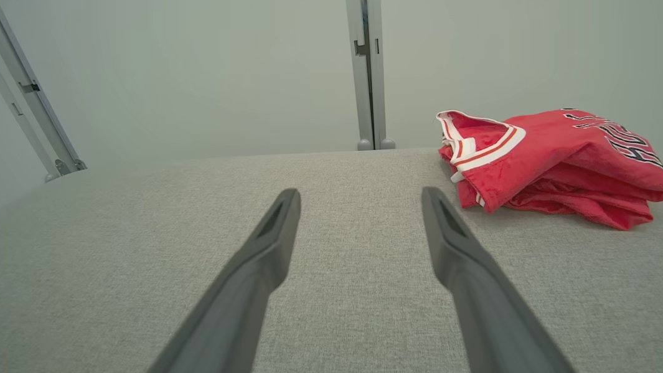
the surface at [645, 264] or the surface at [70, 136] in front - the surface at [645, 264]
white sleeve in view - no
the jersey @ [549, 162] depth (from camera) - 260mm
